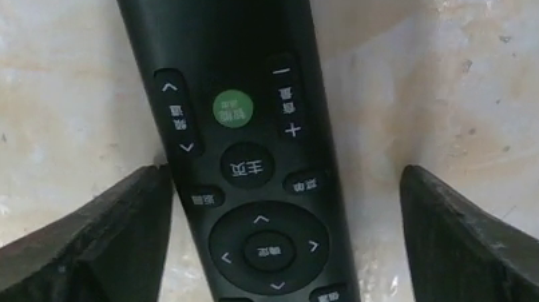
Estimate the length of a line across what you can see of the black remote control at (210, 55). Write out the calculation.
True span ≈ 3.8 cm
Edges: (144, 76), (312, 23)
Span in the image = sqrt((312 - 144)^2 + (76 - 23)^2) = 176 px
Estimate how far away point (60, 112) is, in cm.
14.3
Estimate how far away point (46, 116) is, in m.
0.143
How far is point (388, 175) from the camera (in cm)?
15.1
